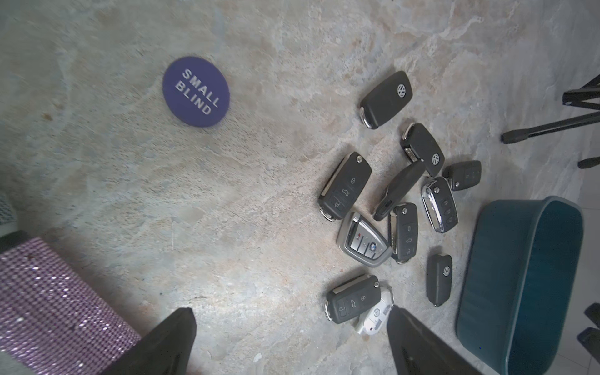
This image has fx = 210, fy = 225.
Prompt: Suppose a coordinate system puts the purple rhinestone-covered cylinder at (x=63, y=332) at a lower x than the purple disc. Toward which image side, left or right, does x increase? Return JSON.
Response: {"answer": "right"}

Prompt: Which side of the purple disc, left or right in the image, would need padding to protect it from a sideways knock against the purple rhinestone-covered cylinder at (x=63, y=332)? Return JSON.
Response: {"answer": "left"}

